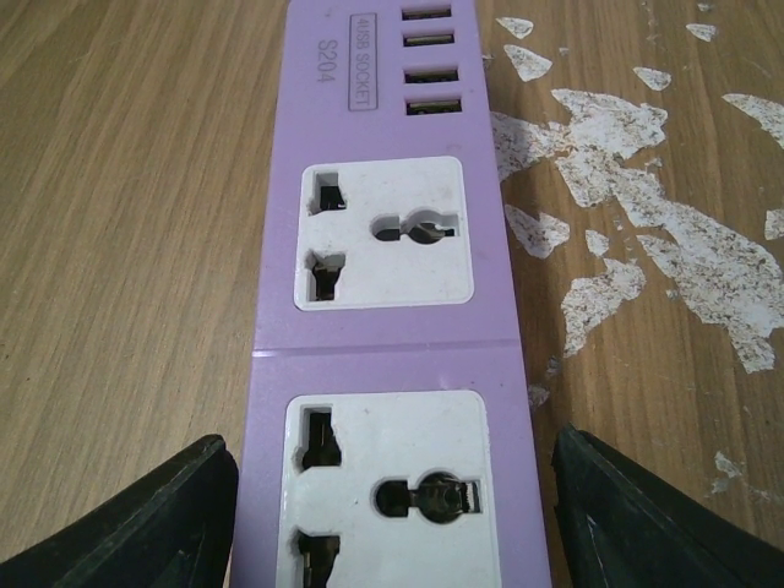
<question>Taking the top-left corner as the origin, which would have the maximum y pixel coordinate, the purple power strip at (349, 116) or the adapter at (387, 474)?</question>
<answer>the adapter</answer>
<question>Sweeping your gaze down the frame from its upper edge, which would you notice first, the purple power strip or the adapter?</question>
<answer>the purple power strip</answer>
